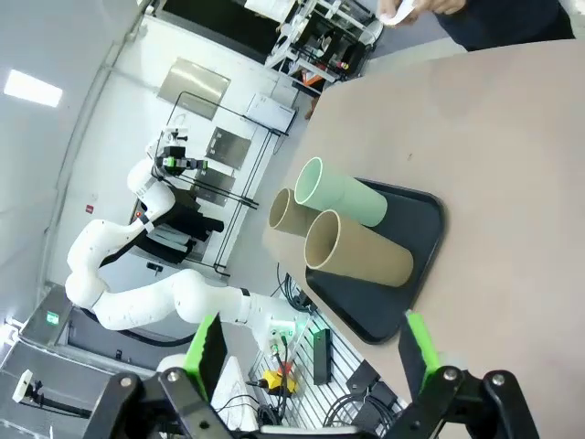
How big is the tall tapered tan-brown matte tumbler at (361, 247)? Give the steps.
Real size ~ 17.1 cm
Endpoints: (307, 236), (413, 259)
Size in pixels = sqrt((413 - 307)**2 + (259 - 236)**2) = 108 px
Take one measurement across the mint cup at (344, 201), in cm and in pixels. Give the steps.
Real size ~ 17.3 cm
Endpoints: (299, 174), (379, 222)
Size in pixels = sqrt((379 - 299)**2 + (222 - 174)**2) = 93 px
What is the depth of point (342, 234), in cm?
41.9
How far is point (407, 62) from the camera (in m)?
2.247
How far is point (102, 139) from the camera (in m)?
3.779
